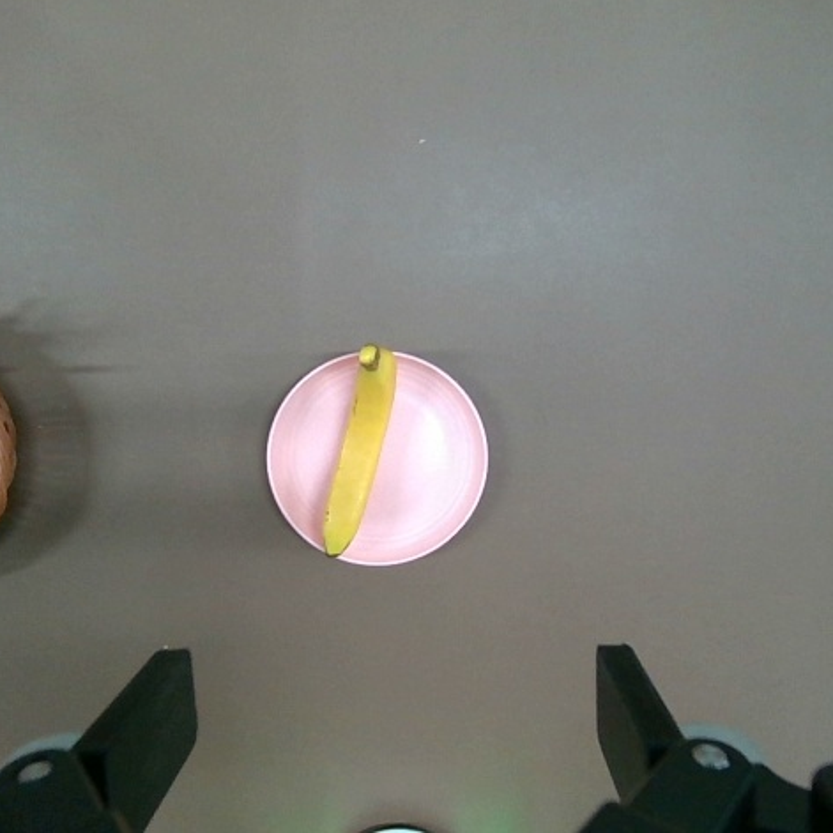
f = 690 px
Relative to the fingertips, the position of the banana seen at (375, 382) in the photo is higher.
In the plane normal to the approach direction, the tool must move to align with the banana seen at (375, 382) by 0.041 m to the left and 0.034 m up.
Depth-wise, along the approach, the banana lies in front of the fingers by 0.436 m.
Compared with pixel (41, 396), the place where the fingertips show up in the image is lower.
